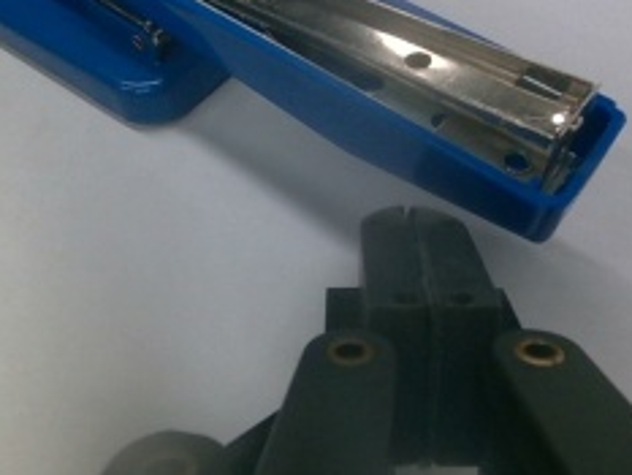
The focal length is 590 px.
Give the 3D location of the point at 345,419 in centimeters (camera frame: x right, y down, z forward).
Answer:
(0.3, 1.7, 5.7)

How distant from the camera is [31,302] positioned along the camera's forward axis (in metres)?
0.116

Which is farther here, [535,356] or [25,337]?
[25,337]

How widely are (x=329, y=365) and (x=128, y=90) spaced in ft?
0.288

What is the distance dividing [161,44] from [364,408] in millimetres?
97

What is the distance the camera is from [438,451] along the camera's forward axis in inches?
2.92

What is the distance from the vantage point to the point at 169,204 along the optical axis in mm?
125

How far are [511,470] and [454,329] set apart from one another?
0.056 feet

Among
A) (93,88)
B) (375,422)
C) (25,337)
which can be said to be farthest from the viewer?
(93,88)

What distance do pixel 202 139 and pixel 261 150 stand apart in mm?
14

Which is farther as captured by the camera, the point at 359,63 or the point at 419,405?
the point at 359,63

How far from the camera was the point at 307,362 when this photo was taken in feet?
0.222

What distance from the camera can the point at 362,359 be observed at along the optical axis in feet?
0.219

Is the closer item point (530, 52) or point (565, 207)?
point (565, 207)

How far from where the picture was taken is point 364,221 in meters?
0.115

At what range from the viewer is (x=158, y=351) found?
11.0 centimetres

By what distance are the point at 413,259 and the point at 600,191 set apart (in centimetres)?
6.2

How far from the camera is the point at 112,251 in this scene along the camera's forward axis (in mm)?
121

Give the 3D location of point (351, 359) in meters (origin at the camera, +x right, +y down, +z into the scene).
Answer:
(0.004, 0.014, 0.067)

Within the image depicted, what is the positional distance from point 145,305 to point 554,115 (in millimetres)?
80

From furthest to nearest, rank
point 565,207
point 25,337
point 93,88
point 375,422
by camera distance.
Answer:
point 93,88 → point 25,337 → point 565,207 → point 375,422

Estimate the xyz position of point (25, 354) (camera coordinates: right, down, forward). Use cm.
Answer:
(-5.3, 2.1, 11.1)

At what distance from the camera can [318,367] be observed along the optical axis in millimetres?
66
